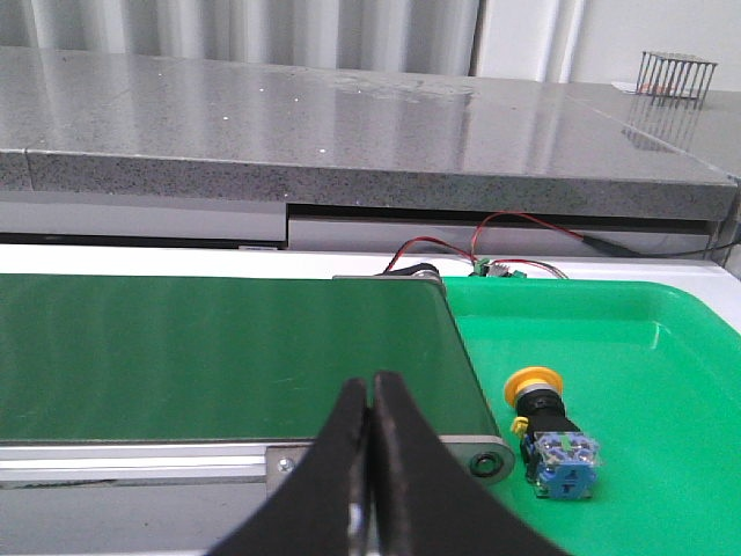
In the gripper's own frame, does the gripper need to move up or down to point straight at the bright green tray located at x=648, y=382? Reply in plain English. It's down in the gripper's frame.
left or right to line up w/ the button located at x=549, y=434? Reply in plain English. The answer is right.
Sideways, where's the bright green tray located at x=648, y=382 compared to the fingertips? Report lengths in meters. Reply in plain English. 0.202 metres right, more or less.
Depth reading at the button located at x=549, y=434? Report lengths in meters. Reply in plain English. Depth: 0.325 metres.
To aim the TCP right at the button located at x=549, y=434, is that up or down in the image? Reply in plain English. I'd say down.
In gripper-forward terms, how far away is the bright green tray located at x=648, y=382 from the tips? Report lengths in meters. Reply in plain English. About 0.269 metres, forward only.
